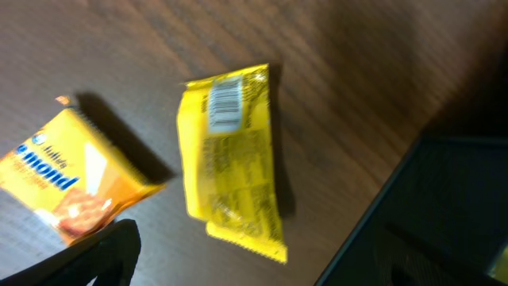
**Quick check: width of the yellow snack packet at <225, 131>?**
0.050 m

